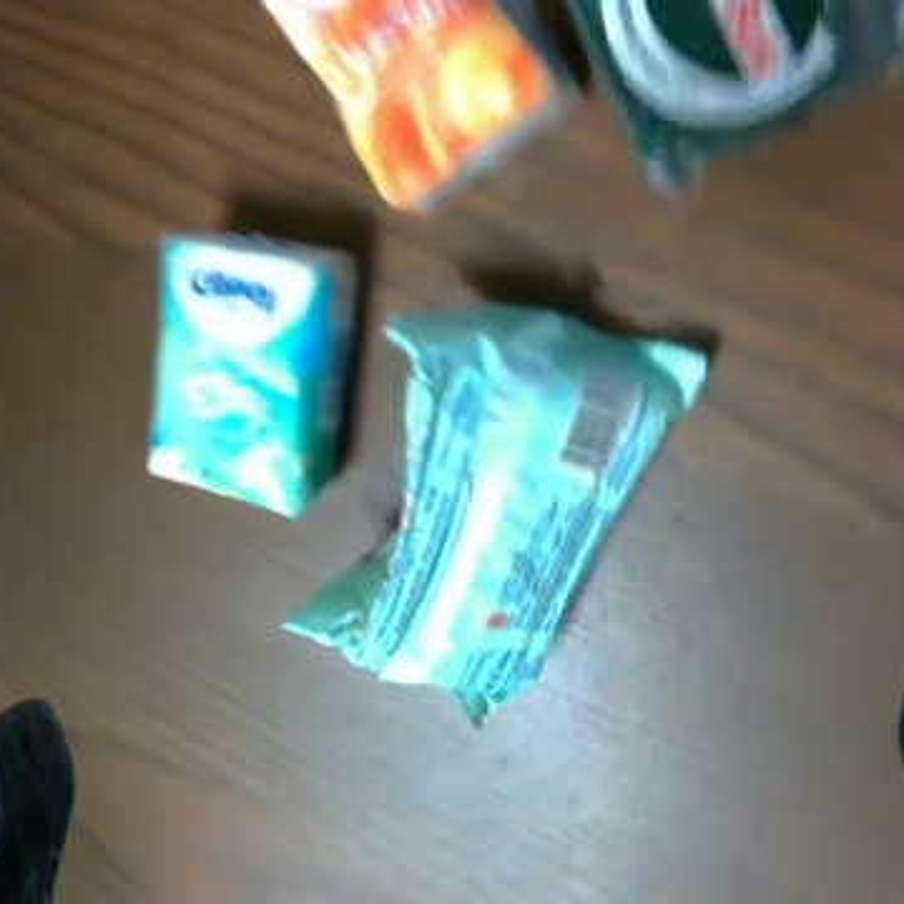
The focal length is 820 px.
(1) If the picture were gradually cropped from its left side, which of the mint-green plastic wipes pack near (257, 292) or the pale green packet near (548, 400) would survive longer?
Solution: the pale green packet
(2) After flipping this image so left swaps with right, is the mint-green plastic wipes pack on the right or left?
Solution: right
